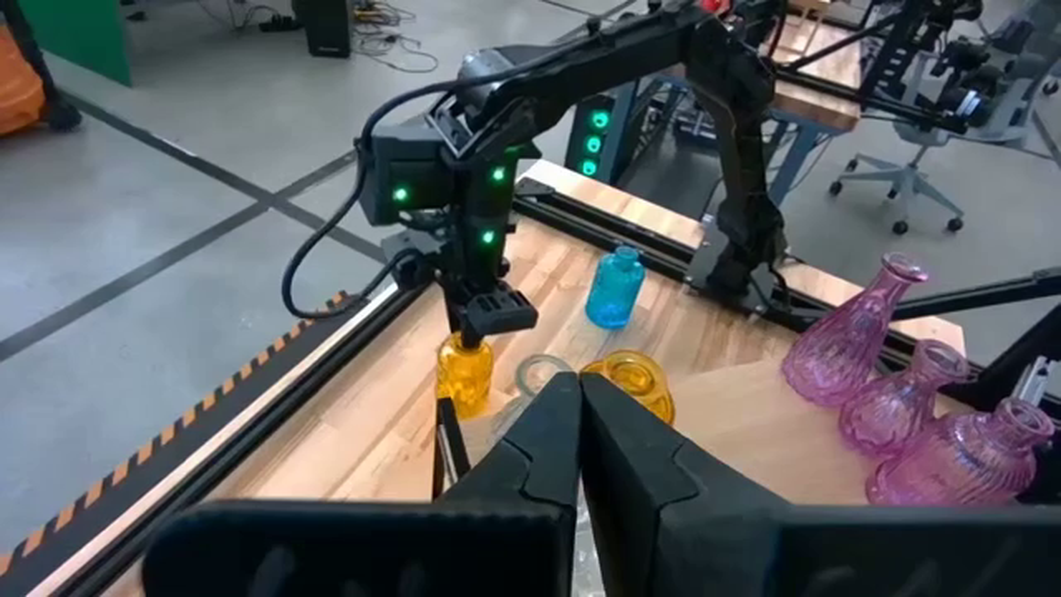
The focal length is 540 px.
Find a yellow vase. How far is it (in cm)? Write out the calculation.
Position in the image: (466, 364)
Edge pixels: (436, 374), (489, 378)
Size in the image = sqrt((489 - 436)**2 + (378 - 374)**2) = 53 px
Physical size ~ 5.6 cm
Depth = focal length * physical size / size in the image = 540 * 5.6 / 53 = 57.1 cm
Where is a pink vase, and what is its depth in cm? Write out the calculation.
Position in the image: (826, 365)
Edge pixels: (802, 393), (916, 264)
Size in the image = sqrt((916 - 802)**2 + (393 - 264)**2) = 172 px
Physical size ~ 14.5 cm
Depth = focal length * physical size / size in the image = 540 * 14.5 / 172 = 45.5 cm
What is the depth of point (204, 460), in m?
0.505
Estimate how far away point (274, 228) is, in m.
2.086
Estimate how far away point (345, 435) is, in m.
0.560
